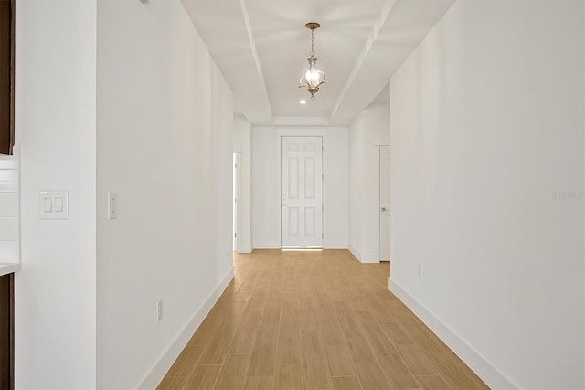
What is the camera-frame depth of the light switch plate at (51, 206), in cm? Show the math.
Opposite edges: (39, 205), (68, 205)
Actual span across the view ≈ 12.2 cm
Span in the image = 68 - 39 = 29 px
Focal length ≈ 430 px
Depth = focal length * actual span / span in the image = 430 * 12.2 / 29 = 180.9 cm
